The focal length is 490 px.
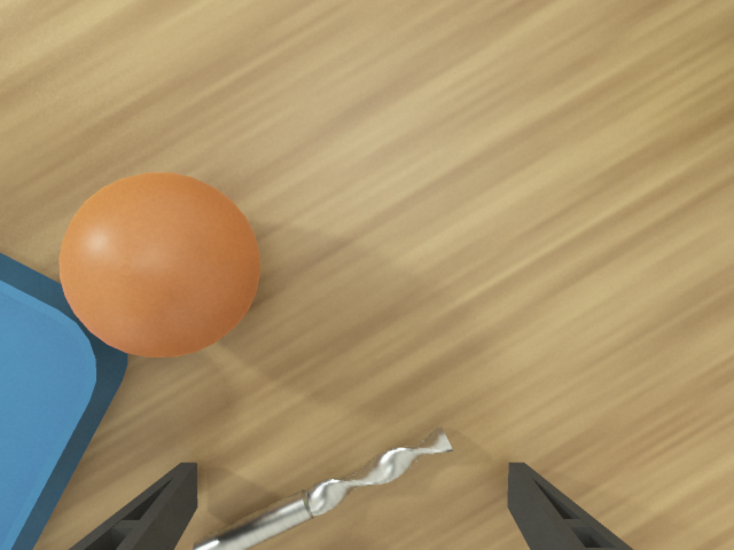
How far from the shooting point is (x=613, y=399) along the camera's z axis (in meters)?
0.134

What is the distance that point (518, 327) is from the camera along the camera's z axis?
0.132 metres

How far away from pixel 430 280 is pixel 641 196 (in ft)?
0.199

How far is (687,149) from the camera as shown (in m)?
0.131

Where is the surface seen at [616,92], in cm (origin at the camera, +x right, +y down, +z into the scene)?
(6.6, -4.8, 13.0)

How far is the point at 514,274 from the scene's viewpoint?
5.17 inches

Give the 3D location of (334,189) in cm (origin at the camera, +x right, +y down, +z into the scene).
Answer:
(-0.8, -2.2, 12.8)

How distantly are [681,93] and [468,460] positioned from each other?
11.3cm

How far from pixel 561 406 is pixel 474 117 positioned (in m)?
0.081

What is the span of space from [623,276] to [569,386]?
0.108 feet

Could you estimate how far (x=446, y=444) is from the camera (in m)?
0.127

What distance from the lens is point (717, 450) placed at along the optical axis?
13.7cm

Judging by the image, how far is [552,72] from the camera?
128 mm

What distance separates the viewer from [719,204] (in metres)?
0.133
